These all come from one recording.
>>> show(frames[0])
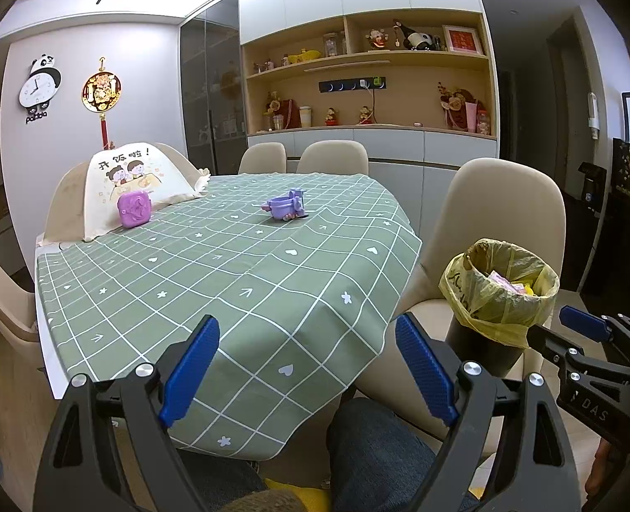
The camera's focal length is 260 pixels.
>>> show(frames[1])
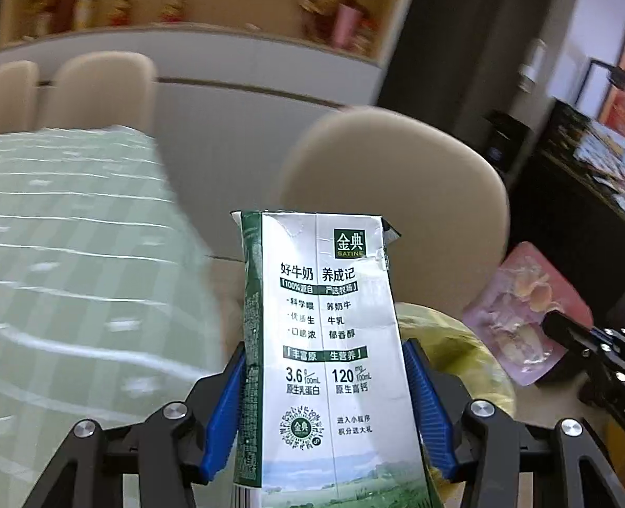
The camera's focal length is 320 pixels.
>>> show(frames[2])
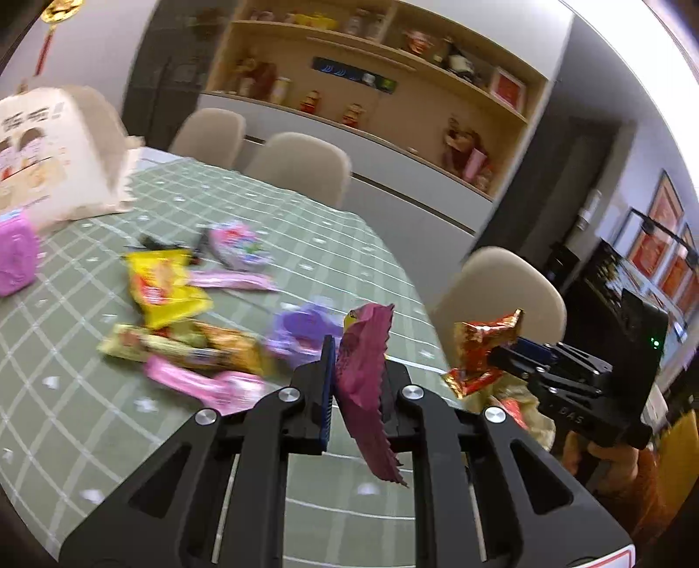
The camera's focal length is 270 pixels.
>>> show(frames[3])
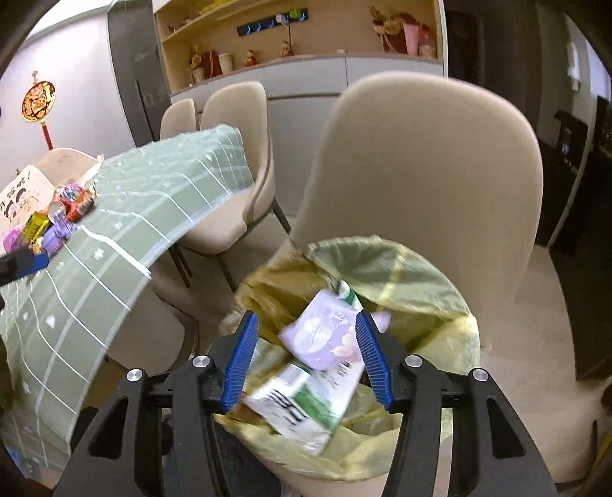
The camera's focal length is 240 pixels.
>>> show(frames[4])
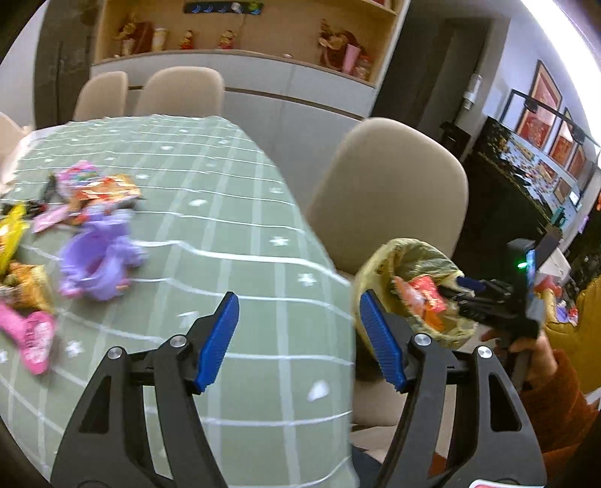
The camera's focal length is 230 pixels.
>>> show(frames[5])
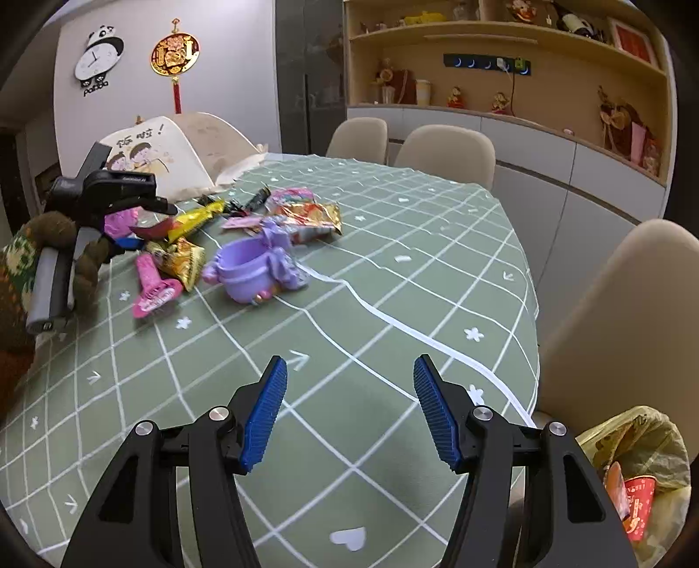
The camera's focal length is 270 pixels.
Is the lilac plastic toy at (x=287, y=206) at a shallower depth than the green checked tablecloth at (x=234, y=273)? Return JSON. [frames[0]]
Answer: {"value": false}
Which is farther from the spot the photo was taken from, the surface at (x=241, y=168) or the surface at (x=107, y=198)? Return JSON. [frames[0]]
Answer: {"value": "surface at (x=241, y=168)"}
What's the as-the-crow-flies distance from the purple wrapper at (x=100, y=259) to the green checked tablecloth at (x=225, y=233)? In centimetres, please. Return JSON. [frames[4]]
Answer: {"value_cm": 12.5}
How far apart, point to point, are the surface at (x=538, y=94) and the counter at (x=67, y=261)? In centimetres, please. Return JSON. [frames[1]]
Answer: {"value_cm": 211.2}
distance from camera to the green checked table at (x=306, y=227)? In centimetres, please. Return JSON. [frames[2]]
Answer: {"value_cm": 50.8}
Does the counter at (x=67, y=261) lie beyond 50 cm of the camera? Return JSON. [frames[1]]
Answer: {"value": false}
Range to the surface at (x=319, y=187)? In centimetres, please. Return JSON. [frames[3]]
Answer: {"value_cm": 42.8}
